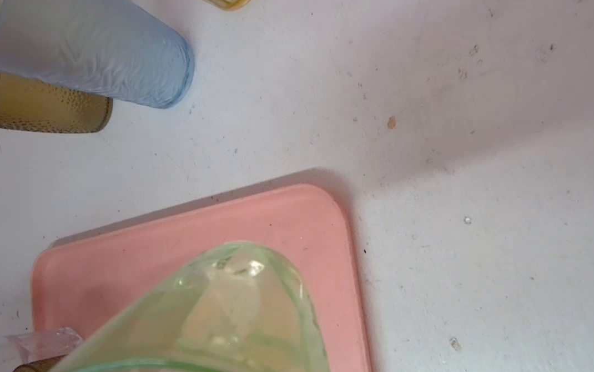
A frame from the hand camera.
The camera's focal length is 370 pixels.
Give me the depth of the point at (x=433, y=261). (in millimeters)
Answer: 225 millimeters, roughly.
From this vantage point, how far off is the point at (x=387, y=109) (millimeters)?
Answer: The depth is 248 millimeters.
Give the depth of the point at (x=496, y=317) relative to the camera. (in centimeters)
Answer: About 20.4 centimeters.
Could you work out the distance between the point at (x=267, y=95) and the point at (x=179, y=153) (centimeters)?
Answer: Close to 10.1 centimeters.
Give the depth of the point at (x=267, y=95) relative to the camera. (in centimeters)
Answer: Close to 30.1 centimeters.
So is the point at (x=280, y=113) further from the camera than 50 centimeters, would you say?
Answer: No.
